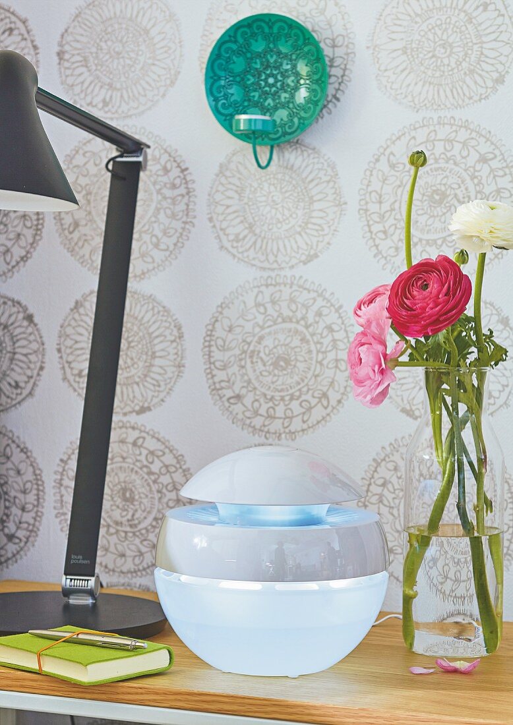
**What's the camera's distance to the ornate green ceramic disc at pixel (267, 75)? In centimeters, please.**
Roughly 141.0 centimeters from the viewpoint.

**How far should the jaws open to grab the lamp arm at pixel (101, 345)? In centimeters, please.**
The lamp arm at pixel (101, 345): about 2.8 centimeters.

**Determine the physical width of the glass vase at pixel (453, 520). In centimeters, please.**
Best guess: 9.4 centimeters.

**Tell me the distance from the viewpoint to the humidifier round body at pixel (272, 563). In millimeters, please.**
I'd estimate 1081 millimeters.

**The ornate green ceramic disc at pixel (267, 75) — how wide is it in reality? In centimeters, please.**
It measures about 14.2 centimeters.

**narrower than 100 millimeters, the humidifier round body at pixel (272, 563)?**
No

